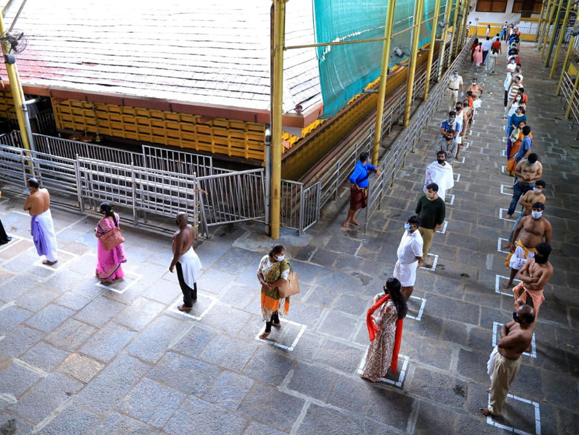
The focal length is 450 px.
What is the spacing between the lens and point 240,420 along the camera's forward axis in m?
4.78

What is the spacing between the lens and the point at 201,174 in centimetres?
1051

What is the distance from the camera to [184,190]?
7.97 m

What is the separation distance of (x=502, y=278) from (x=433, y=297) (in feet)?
4.50

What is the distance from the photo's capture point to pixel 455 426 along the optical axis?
4829mm

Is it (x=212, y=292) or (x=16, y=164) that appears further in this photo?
(x=16, y=164)

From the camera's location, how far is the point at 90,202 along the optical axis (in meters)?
9.34

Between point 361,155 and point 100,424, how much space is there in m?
5.81

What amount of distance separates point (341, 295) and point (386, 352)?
1.75 meters

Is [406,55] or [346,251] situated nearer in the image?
[346,251]

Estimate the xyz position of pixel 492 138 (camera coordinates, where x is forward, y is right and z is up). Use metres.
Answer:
(14.12, 6.22, 2.41)

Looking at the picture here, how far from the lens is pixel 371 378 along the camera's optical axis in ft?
17.3

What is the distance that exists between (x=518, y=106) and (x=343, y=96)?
4.70 metres

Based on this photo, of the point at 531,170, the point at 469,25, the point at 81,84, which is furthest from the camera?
the point at 469,25

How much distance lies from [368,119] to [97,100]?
8.18 metres

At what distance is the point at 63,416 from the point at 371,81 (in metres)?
9.99

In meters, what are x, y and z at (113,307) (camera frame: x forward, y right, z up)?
(6.41, -2.50, -1.28)

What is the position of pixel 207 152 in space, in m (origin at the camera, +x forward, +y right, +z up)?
(10.50, -1.91, 1.51)

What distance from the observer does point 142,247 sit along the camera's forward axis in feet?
26.1

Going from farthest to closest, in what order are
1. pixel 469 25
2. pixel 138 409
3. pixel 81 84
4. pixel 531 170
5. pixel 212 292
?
pixel 469 25
pixel 81 84
pixel 531 170
pixel 212 292
pixel 138 409

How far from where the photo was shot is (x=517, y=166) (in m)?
8.54

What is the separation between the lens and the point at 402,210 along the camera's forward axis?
374 inches

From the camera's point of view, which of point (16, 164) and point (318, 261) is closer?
point (318, 261)
